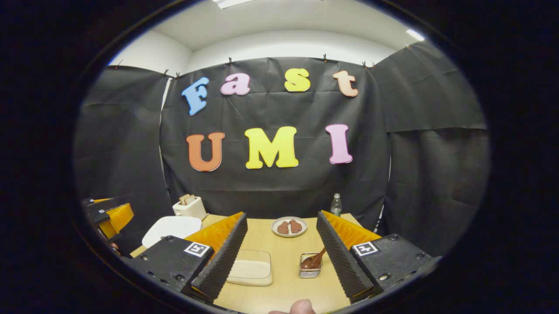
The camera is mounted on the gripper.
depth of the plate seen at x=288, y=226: 71.9 cm
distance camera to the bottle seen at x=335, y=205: 66.7 cm
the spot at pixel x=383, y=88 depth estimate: 88.2 cm
